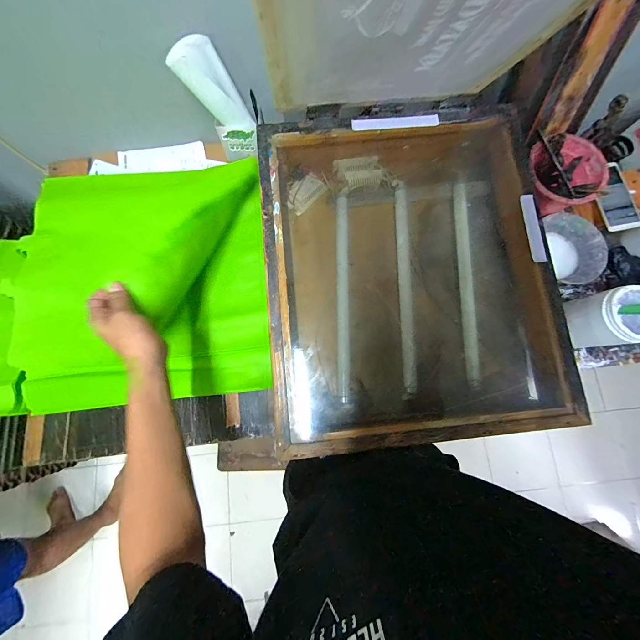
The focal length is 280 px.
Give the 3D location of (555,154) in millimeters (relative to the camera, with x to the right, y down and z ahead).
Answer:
(453, -318, 535)

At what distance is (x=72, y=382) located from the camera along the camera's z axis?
591 mm

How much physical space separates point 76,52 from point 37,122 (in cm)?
19.3

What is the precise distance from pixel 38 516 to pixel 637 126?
8.471ft

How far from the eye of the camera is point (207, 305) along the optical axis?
0.598m

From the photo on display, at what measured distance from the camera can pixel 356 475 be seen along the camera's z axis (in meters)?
0.409

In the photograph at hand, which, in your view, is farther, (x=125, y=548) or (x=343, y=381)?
(x=343, y=381)

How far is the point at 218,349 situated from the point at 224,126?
474mm

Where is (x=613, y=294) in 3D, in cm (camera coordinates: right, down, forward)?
(51.1, -4.4, 48.4)

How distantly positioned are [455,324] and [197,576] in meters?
0.561

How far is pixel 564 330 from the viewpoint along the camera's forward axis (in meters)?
0.468

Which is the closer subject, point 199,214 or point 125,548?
point 125,548

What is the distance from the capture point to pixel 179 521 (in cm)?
31.6

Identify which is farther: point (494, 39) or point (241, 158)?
point (241, 158)

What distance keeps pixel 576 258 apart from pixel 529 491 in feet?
3.592

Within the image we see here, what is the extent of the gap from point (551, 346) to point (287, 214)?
573 millimetres

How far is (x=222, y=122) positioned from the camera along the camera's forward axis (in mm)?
584

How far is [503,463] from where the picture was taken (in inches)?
48.10

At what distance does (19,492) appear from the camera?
4.254 ft

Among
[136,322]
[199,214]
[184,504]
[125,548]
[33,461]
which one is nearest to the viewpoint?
[125,548]

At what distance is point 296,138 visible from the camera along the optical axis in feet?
1.739

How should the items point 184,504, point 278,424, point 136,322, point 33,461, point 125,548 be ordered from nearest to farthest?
point 125,548, point 184,504, point 136,322, point 278,424, point 33,461

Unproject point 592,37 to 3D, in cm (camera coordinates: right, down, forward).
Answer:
(49.3, -51.0, 50.3)
